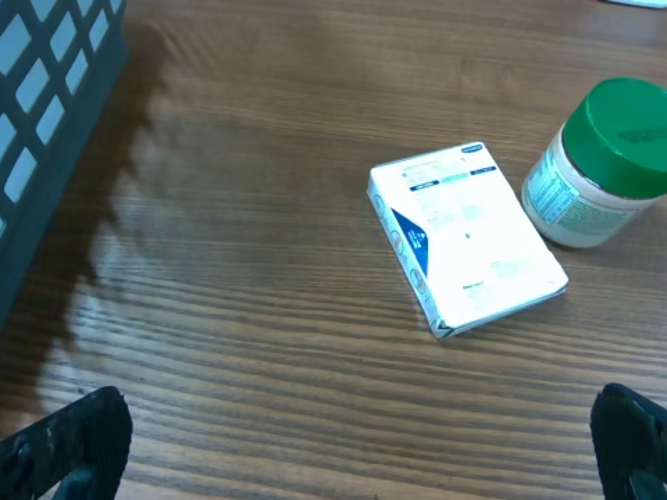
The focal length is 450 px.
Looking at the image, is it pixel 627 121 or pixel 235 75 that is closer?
pixel 627 121

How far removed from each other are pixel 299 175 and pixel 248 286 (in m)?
0.083

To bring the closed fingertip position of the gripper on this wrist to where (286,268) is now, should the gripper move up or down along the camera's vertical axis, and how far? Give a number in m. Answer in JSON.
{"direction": "up", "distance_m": 0.023}

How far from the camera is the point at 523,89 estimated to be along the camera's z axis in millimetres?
348

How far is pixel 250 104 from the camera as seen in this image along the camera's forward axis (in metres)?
0.326

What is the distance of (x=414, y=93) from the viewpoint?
0.340 m

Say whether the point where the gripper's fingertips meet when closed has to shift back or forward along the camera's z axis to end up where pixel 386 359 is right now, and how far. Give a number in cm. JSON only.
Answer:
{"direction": "forward", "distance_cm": 14.8}

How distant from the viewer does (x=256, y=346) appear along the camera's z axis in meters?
0.244

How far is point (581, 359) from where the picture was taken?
0.245 metres

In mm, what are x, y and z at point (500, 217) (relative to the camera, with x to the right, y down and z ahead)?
(99, -19, 259)

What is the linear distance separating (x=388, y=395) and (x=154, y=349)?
4.89 inches

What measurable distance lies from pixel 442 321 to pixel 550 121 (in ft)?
0.663

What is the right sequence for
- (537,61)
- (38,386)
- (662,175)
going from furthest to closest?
(537,61)
(38,386)
(662,175)

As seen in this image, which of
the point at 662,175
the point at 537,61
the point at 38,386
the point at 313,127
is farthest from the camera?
the point at 537,61

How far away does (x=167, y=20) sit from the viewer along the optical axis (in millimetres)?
364

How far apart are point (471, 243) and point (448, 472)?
120mm

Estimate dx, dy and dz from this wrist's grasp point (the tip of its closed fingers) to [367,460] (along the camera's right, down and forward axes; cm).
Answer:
(1.1, 6.9, 12.4)

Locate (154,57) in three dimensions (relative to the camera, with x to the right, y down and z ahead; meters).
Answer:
(-0.132, -0.143, 0.343)

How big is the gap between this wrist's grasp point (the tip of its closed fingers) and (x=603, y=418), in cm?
4.9

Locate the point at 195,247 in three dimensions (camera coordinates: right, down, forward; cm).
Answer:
(-8.0, -0.1, 27.0)

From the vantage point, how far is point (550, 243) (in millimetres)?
280

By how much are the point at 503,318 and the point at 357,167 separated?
13.5 centimetres

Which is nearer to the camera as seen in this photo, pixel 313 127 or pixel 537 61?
pixel 313 127

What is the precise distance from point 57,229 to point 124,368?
0.318 feet

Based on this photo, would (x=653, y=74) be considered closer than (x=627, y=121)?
No

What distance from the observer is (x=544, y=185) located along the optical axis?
0.837 ft

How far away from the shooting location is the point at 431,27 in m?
0.379
